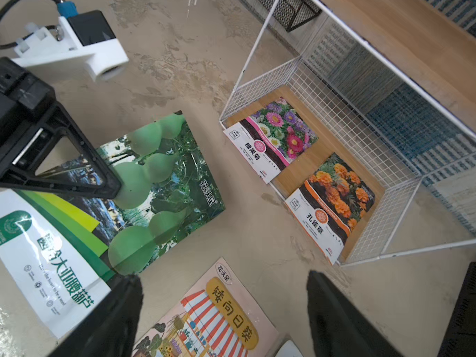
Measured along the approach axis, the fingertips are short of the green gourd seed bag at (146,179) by 4.9 inches.
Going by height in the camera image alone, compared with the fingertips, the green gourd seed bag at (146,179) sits higher.
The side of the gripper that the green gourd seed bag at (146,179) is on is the left.
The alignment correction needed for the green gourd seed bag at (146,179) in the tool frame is 3.0 inches to the left and 1.2 inches down.
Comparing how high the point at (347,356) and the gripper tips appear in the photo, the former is lower.
